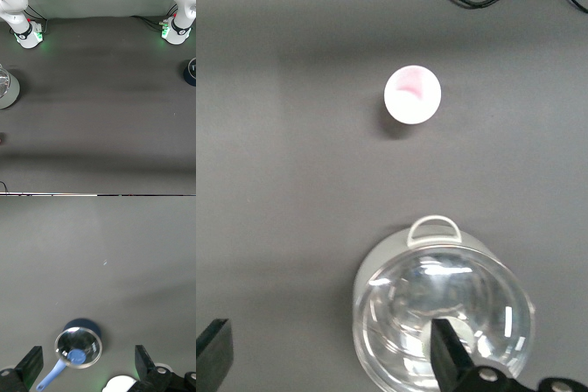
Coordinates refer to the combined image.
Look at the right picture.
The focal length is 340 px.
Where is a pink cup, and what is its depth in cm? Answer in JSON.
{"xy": [412, 95], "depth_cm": 53.2}
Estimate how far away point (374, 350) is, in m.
0.488
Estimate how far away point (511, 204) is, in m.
0.557
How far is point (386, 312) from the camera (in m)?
0.552
